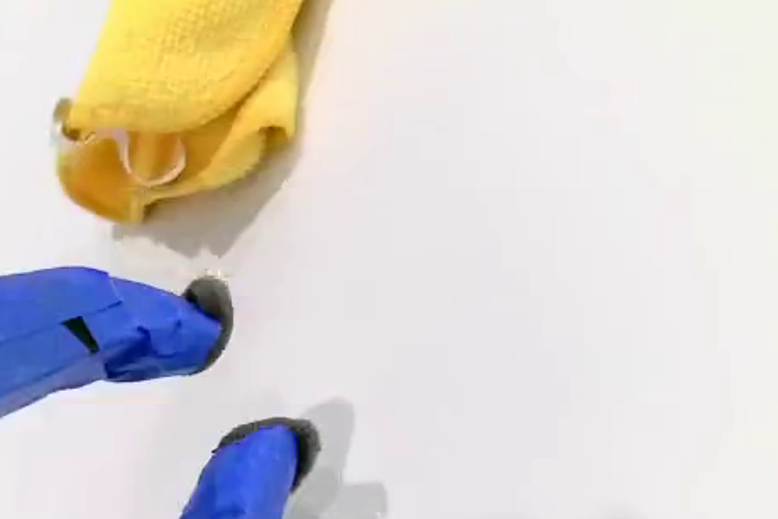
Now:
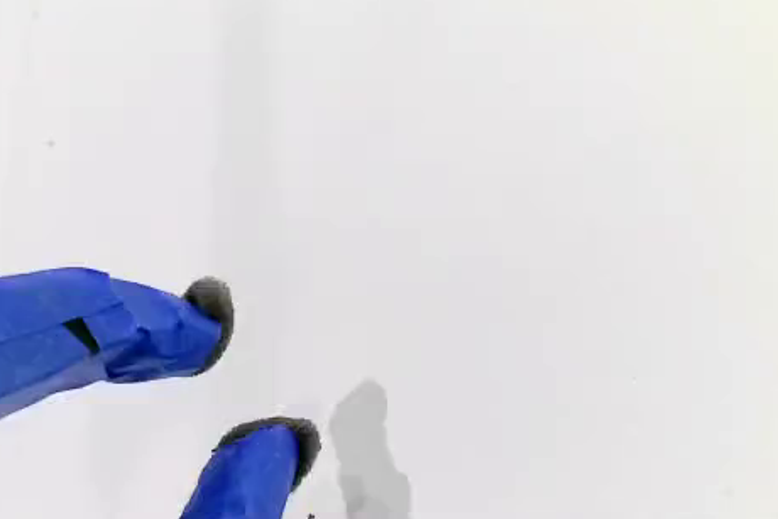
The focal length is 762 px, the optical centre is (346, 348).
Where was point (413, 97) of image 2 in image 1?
[452, 138]
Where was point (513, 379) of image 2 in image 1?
[476, 450]
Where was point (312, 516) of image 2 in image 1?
hidden
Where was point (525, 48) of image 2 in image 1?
[574, 139]
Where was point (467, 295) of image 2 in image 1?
[454, 354]
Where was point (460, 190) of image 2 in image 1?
[474, 251]
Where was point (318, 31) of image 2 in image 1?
[372, 25]
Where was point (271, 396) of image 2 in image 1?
[237, 376]
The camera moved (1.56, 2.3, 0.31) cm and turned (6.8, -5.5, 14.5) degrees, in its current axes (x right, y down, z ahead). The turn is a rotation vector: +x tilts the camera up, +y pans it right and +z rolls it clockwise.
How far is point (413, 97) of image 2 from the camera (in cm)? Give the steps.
Match in image 1: (452, 138)
Lens distortion: small
With the camera's turn undone = (452, 138) rotated by (-6.8, 5.5, -14.5) degrees = (479, 201)
Shift in y = 201 - 97 = 104 px
Pixels from centre = 201 - 348 = -147 px
Depth = (focal length * move down - pixels from centre * move ahead) / shift = (762 * 2.3 - (-147) * 0.31) / 104 = (1752.6 - (-45.57)) / 104 = 1798.17 / 104 = 17.3 cm
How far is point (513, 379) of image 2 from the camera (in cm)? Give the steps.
Match in image 1: (476, 450)
Lens distortion: small
With the camera's turn undone = (476, 450) rotated by (-6.8, 5.5, -14.5) degrees = (590, 499)
Shift in y = 499 - 379 = 120 px
Pixels from centre = 499 - 348 = 151 px
Depth = (focal length * move down - pixels from centre * move ahead) / shift = (762 * 2.3 - 151 * 0.31) / 120 = (1752.6 - 46.81) / 120 = 1705.79 / 120 = 14.2 cm
